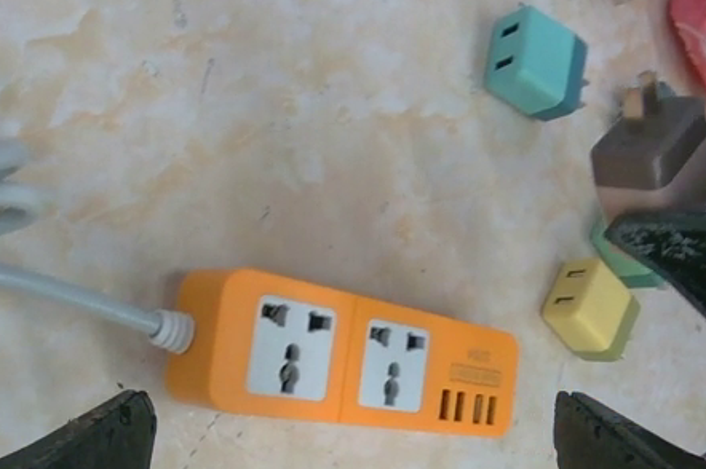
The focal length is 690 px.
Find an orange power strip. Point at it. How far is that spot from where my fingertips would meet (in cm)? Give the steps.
Where the fingertips would meet: at (351, 410), depth ~ 14.9 cm
Orange power strip: at (313, 353), depth ~ 24.5 cm
Forward = object depth - fingertip depth = 24.5 - 14.9 = 9.6 cm
Right of the fingertips ~ -1.3 cm
Down from the fingertips ~ -0.8 cm
Total distance = sqrt(forward**2 + right**2 + down**2) = sqrt(9.6**2 + (-1.3)**2 + (-0.8)**2) = 9.7 cm
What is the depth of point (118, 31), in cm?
24.5
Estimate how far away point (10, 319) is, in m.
0.226
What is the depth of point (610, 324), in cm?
36.7
